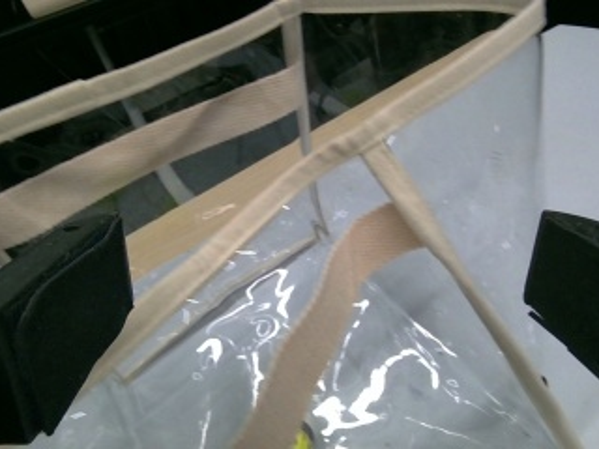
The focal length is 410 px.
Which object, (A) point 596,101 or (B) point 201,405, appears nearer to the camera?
(B) point 201,405

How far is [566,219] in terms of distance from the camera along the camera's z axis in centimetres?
8.2

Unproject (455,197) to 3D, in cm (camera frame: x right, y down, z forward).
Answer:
(14.4, -2.5, 37.3)

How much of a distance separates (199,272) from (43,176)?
114 mm

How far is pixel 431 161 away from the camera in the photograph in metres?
0.415

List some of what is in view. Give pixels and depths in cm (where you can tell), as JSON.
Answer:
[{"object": "clear bag", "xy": [427, 309]}, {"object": "straps", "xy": [324, 309], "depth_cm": 14.8}]

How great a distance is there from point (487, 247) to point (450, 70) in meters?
0.214

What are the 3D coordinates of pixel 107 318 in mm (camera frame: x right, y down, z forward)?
(-39, 19, 82)

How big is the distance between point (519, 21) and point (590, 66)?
0.435 metres

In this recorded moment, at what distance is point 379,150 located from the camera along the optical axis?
15.4 cm

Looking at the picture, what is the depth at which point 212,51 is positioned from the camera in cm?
19.2

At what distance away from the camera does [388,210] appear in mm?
168

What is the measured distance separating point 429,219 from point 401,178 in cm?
1.9

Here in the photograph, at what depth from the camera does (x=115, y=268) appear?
84 mm

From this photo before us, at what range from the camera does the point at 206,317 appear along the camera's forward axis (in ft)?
1.086

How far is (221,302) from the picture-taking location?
338 mm

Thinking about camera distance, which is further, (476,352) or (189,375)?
(189,375)

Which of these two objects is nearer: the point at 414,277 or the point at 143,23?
the point at 414,277
